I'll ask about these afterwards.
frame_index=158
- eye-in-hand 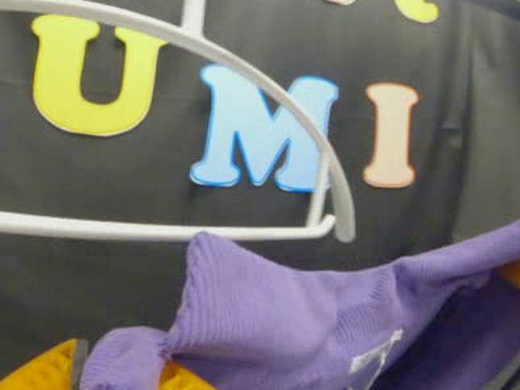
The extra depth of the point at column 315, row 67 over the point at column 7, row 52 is 266 mm.
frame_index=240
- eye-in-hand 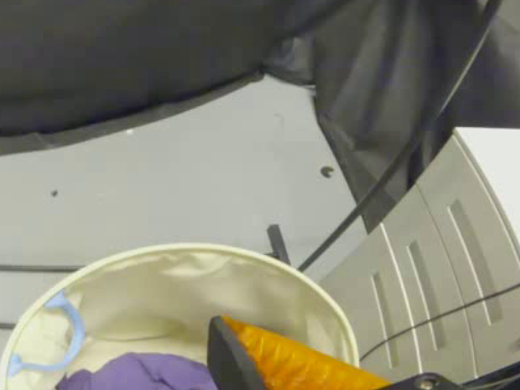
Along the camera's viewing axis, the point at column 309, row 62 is 1479 mm out.
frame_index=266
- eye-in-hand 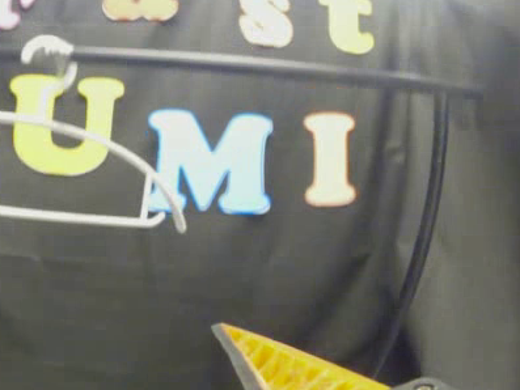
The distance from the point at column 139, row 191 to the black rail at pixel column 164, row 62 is 830 mm.
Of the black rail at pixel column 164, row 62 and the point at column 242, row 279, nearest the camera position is the black rail at pixel column 164, row 62.
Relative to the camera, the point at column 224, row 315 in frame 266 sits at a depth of 1235 mm.
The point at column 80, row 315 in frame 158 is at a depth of 928 mm.
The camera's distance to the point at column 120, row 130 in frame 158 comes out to 954 mm.
